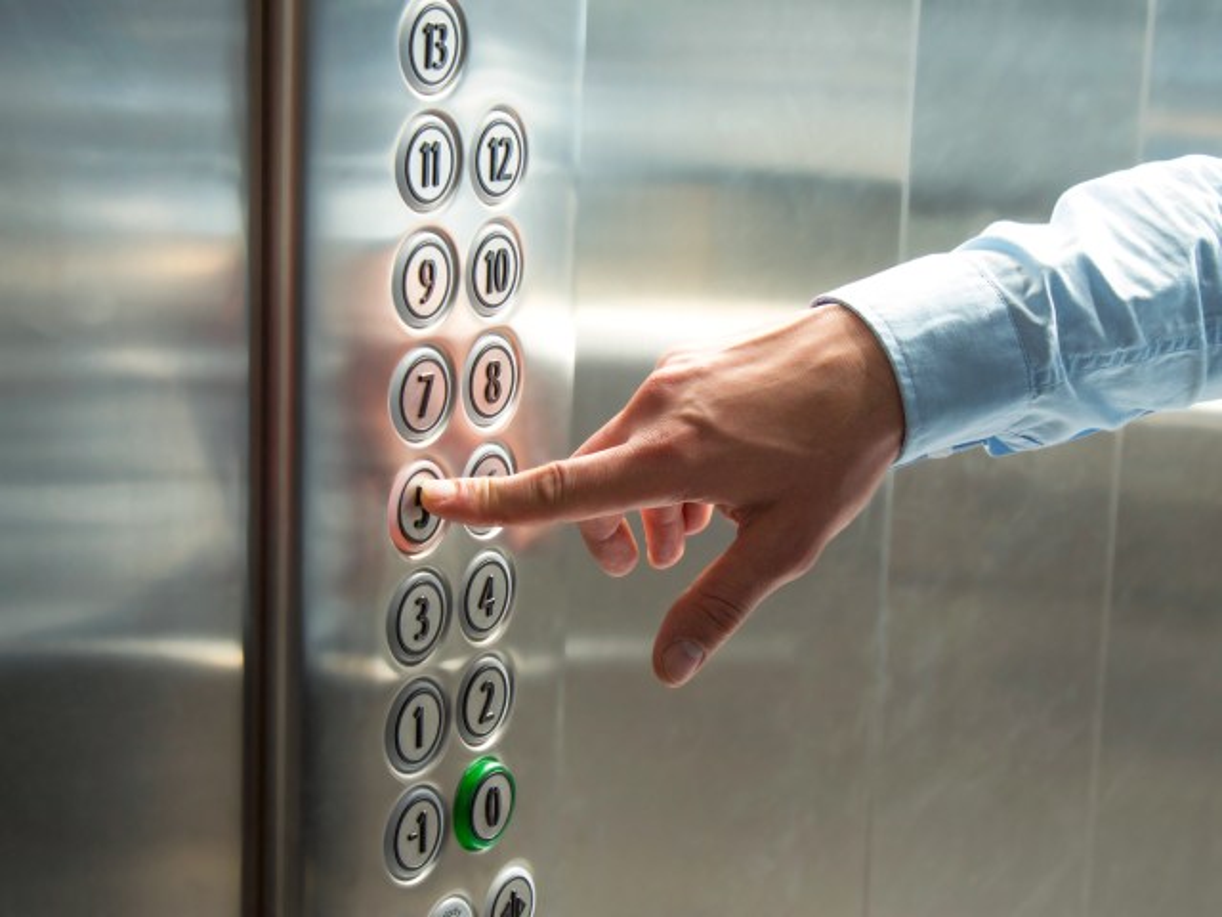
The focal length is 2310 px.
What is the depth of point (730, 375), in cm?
82.5
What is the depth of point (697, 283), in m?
1.02
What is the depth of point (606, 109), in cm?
96.1
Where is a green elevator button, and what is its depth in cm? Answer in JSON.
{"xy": [484, 805], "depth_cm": 87.7}
